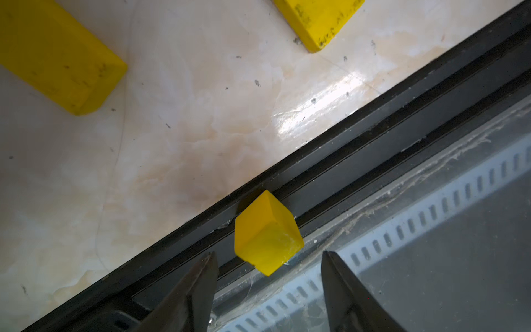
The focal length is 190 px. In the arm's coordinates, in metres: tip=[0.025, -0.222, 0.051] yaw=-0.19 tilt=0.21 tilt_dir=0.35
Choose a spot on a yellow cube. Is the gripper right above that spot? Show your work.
Yellow cube: pixel (268, 239)
Spot straight below the gripper: (264, 246)
Gap right in the picture ≈ 0.002 m
Gap up in the picture ≈ 0.004 m
Picture right, in the arm's axes = (cos(yaw), sin(yaw)) = (cos(-0.19), sin(-0.19)) = (0.982, -0.189)
Picture up, in the arm's axes = (-sin(yaw), cos(yaw)) = (0.189, 0.982)
Move = gap right * picture right + gap up * picture up = 0.002 * (0.982, -0.189) + 0.004 * (0.189, 0.982) = (0.003, 0.004) m
Goal = tip + move = (0.025, -0.222) + (0.003, 0.004) = (0.028, -0.218) m
Distance to move = sqrt(0.003^2 + 0.004^2) = 0.005 m
Lined up (within 0.02 m)? 0.005 < 0.02, so yes
